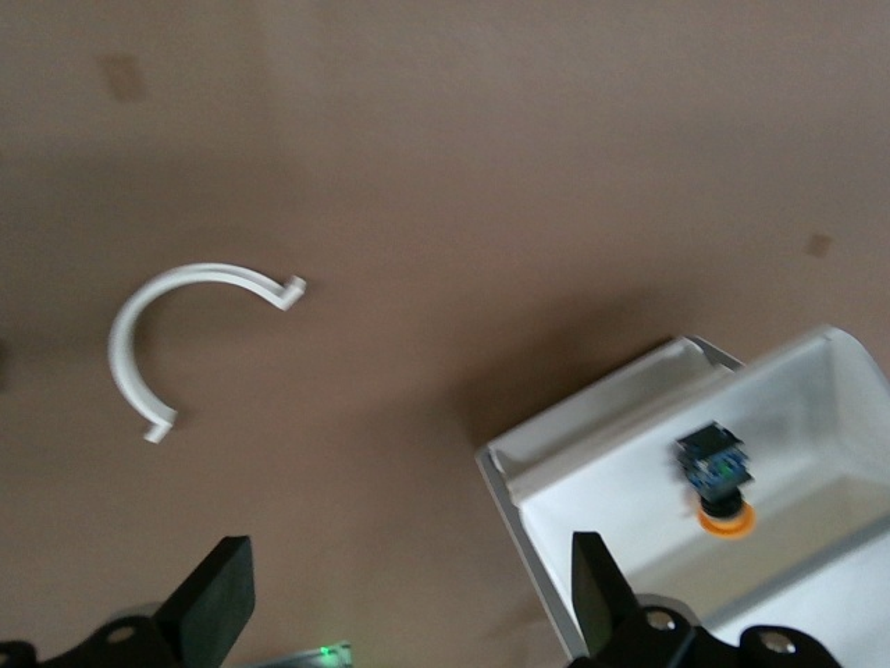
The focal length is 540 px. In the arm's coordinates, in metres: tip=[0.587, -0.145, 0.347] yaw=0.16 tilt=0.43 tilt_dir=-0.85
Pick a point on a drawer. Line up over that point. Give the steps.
Drawer: at (835, 416)
Where the gripper would land: (341, 245)
Offset right in the picture: about 0.346 m
Offset up in the picture: about -0.107 m
Picture right, in the arm's axes = (cos(yaw), sin(yaw)) = (cos(0.16), sin(0.16)) = (0.987, 0.159)
Picture up, in the arm's axes = (-sin(yaw), cos(yaw)) = (-0.159, 0.987)
Move = offset right * picture right + offset up * picture up = 0.346 * (0.987, 0.159) + (-0.107) * (-0.159, 0.987) = (0.359, -0.051) m
New position = tip + move = (0.587, -0.145) + (0.359, -0.051) = (0.946, -0.196) m
Length of the move = sqrt(0.359^2 + (-0.051)^2) = 0.363 m
Lined up already (within 0.02 m)? 0.363 >= 0.02, so no
